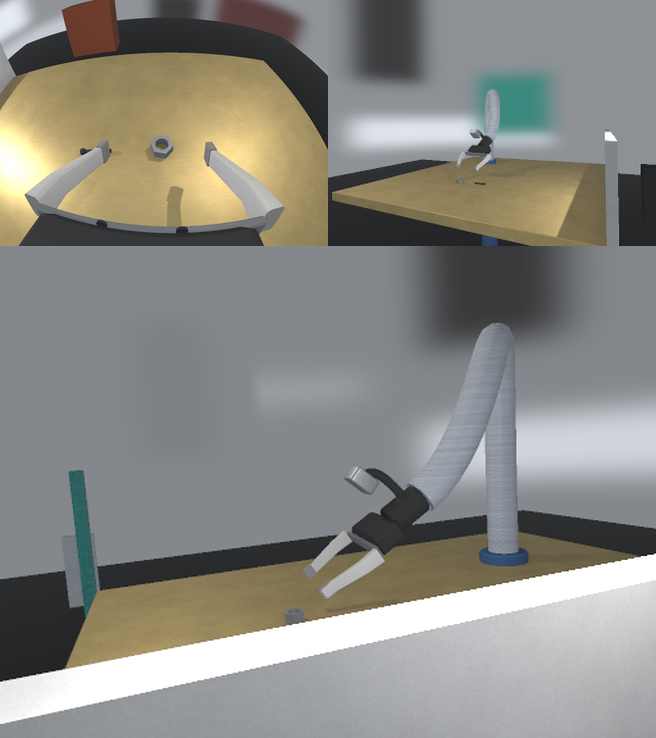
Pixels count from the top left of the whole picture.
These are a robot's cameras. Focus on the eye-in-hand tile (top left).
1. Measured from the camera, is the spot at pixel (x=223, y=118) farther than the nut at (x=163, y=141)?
yes
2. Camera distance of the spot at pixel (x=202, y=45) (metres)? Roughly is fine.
2.33 m
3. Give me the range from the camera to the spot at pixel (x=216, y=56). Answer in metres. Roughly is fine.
0.39 m
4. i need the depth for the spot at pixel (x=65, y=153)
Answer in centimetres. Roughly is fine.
20 cm
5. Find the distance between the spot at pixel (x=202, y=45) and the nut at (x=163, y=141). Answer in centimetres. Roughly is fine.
258 cm
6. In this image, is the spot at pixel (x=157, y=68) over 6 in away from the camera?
yes
